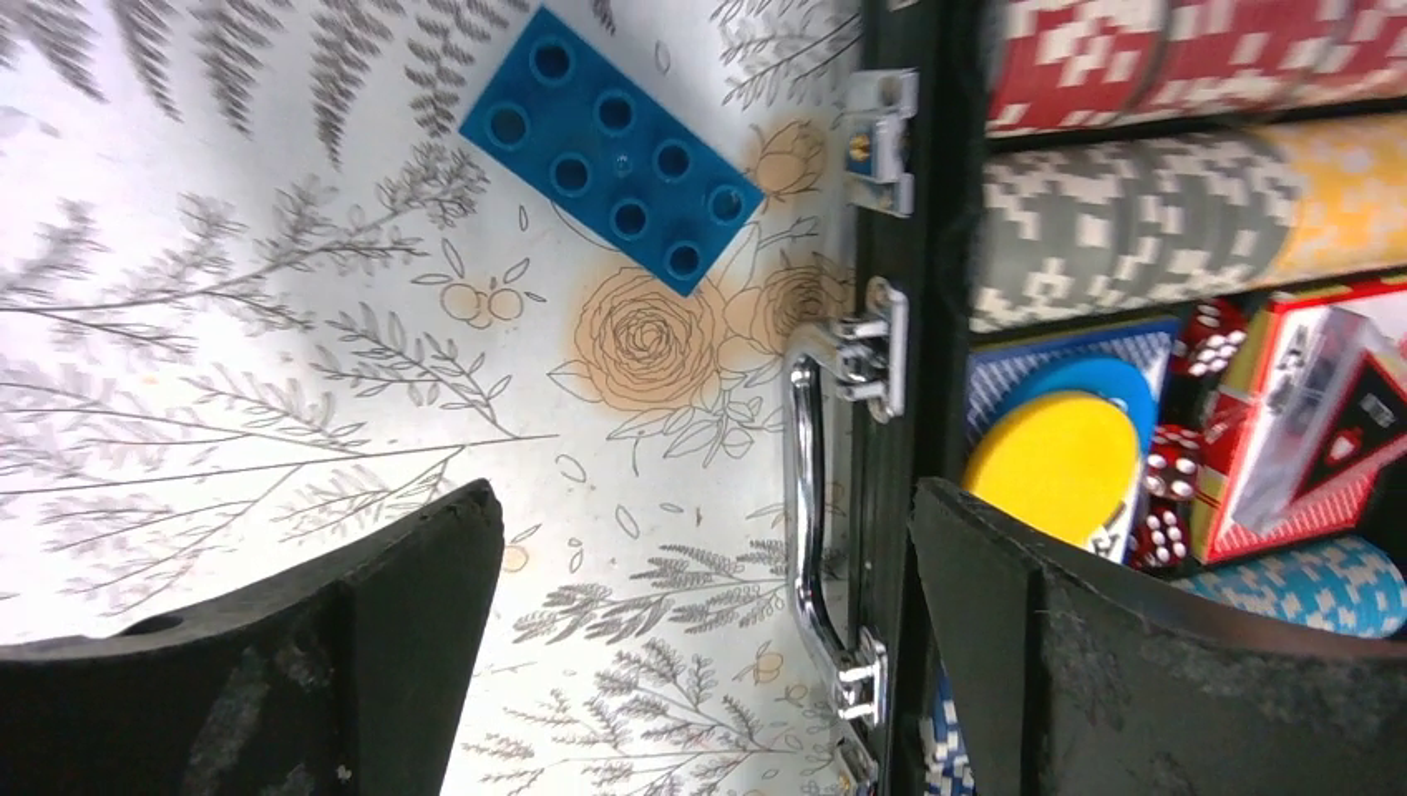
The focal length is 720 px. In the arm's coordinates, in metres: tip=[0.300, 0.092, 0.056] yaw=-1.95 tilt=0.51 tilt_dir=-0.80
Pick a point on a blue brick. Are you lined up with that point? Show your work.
Blue brick: at (564, 120)
Spot straight below the gripper: (664, 396)
Offset right in the picture ≈ -0.021 m
Offset up in the picture ≈ 0.071 m
Picture right, in the arm's axes = (cos(yaw), sin(yaw)) = (cos(-1.95), sin(-1.95)) = (-0.370, -0.929)
Picture up, in the arm's axes = (-sin(yaw), cos(yaw)) = (0.929, -0.370)
Move = offset right × picture right + offset up × picture up = -0.021 × (-0.370, -0.929) + 0.071 × (0.929, -0.370) = (0.074, -0.007) m
Target = tip + move = (0.300, 0.092) + (0.074, -0.007) = (0.374, 0.085) m
Distance to move = √(0.074² + (-0.007)²) = 0.074 m
Lined up (within 0.02 m)? 0.074 ≥ 0.02, so no
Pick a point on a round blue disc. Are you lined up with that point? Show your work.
Round blue disc: at (1097, 373)
Spot straight below the gripper: (664, 396)
Offset right in the picture ≈ 0.107 m
Offset up in the picture ≈ 0.010 m
Picture right, in the arm's axes = (cos(yaw), sin(yaw)) = (cos(-1.95), sin(-1.95)) = (-0.370, -0.929)
Picture up, in the arm's axes = (-sin(yaw), cos(yaw)) = (0.929, -0.370)
Move = offset right × picture right + offset up × picture up = 0.107 × (-0.370, -0.929) + 0.010 × (0.929, -0.370) = (-0.030, -0.103) m
Target = tip + move = (0.300, 0.092) + (-0.030, -0.103) = (0.270, -0.011) m
Distance to move = √((-0.030)² + (-0.103)²) = 0.107 m
Lined up (within 0.02 m)? 0.107 ≥ 0.02, so no
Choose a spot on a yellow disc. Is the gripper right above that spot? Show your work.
Yellow disc: at (1057, 455)
Spot straight below the gripper: (664, 396)
Offset right in the picture ≈ 0.095 m
Offset up in the picture ≈ -0.008 m
Picture right, in the arm's axes = (cos(yaw), sin(yaw)) = (cos(-1.95), sin(-1.95)) = (-0.370, -0.929)
Picture up, in the arm's axes = (-sin(yaw), cos(yaw)) = (0.929, -0.370)
Move = offset right × picture right + offset up × picture up = 0.095 × (-0.370, -0.929) + (-0.008) × (0.929, -0.370) = (-0.043, -0.085) m
Target = tip + move = (0.300, 0.092) + (-0.043, -0.085) = (0.257, 0.007) m
Distance to move = √((-0.043)² + (-0.085)²) = 0.095 m
Lined up (within 0.02 m)? 0.095 ≥ 0.02, so no
